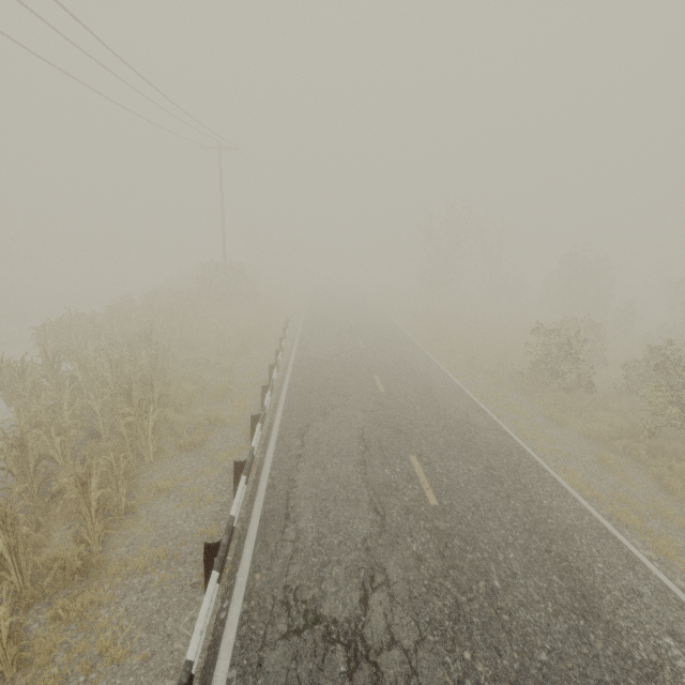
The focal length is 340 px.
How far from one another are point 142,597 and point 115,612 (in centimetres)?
35

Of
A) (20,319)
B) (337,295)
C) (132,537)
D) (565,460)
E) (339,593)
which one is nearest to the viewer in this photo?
(339,593)

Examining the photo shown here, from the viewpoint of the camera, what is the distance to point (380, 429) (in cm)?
1004

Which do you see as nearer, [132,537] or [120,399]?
[132,537]

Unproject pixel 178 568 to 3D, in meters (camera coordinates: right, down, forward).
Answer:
(-2.71, 3.73, 5.65)

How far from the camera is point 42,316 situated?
72.3ft

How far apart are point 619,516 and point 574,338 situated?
890 centimetres

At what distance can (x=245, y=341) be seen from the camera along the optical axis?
1708cm

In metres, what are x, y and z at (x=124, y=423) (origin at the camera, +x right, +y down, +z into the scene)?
(-5.03, 1.87, 7.91)

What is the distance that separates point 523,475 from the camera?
8516mm

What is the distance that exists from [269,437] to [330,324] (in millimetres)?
14577

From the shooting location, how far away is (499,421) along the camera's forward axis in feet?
37.7

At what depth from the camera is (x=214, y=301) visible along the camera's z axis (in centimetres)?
2680

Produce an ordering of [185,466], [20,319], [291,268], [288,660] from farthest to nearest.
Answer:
[291,268], [20,319], [185,466], [288,660]

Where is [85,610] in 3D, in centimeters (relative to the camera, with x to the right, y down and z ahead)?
(-370, 385, 492)

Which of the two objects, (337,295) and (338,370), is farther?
(337,295)

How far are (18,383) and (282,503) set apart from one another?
27.9 feet

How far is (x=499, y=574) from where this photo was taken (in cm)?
569

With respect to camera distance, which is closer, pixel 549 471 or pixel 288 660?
pixel 288 660
